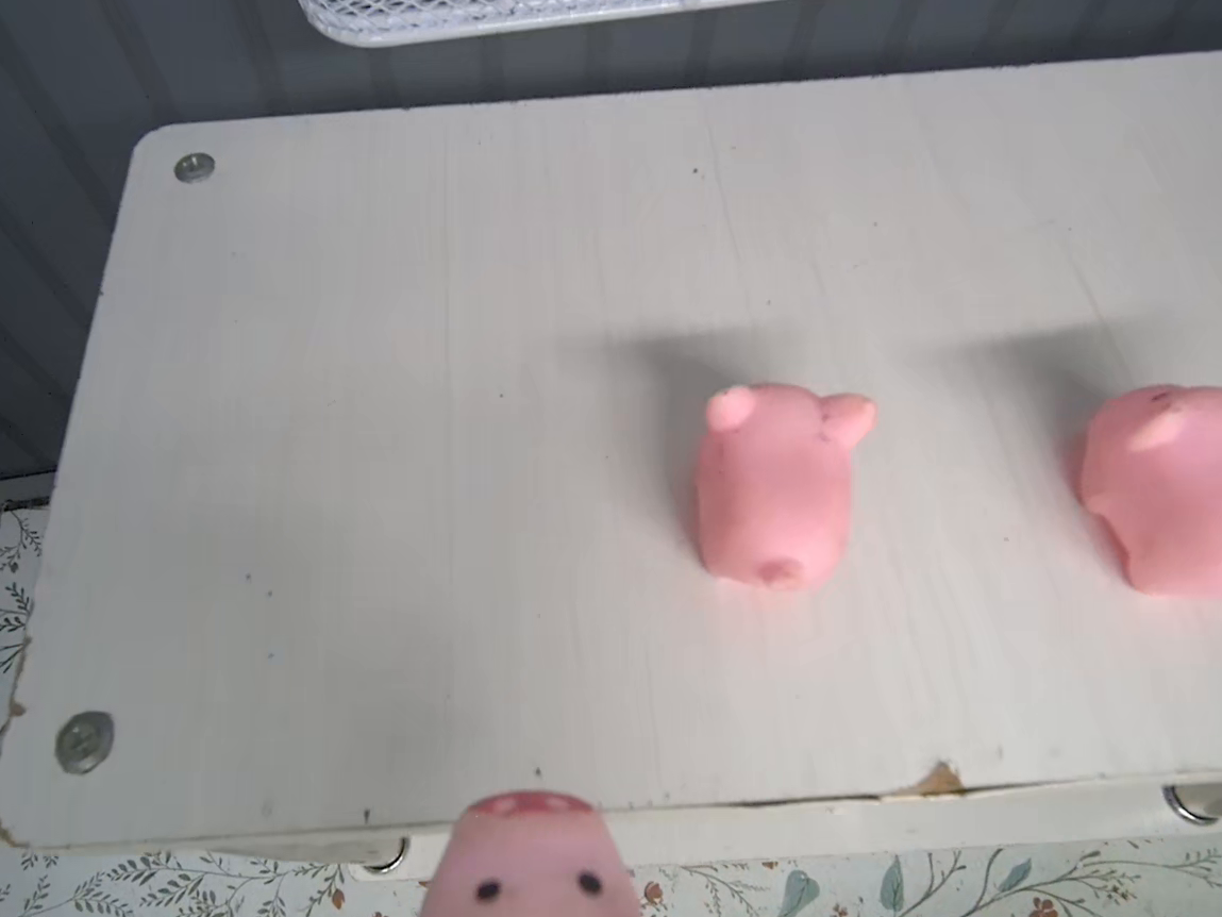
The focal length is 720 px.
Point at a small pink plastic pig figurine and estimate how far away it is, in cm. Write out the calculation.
Pixel: (1204, 498)
Endpoints: (1203, 387), (1203, 598)
Size in the image = 598 − 387 = 211 px
Actual size ≈ 3.9 cm
Distance = focal length × actual size / size in the image = 720 × 3.9 / 211 = 13.3 cm
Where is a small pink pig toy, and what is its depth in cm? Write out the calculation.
Pixel: (779, 440)
Endpoints: (763, 586), (795, 386)
Size in the image = √((795 − 763)² + (586 − 386)²) = 203 px
Actual size ≈ 3.9 cm
Distance = focal length × actual size / size in the image = 720 × 3.9 / 203 = 13.8 cm
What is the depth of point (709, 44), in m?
0.380
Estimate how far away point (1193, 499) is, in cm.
14.0
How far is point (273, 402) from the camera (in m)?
0.181
